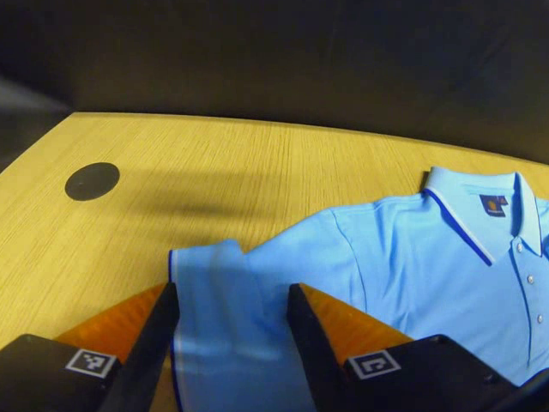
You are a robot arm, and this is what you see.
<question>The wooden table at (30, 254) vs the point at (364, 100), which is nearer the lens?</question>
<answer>the wooden table at (30, 254)</answer>
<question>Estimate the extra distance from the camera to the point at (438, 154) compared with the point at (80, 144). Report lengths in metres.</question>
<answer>about 0.046 m</answer>
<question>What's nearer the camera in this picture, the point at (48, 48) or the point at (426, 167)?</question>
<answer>the point at (48, 48)</answer>
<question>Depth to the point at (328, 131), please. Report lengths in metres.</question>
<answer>about 0.282 m</answer>
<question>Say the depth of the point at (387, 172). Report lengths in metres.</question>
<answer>about 0.249 m</answer>
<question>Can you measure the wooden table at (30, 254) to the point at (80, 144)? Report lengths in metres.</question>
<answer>about 0.145 m</answer>
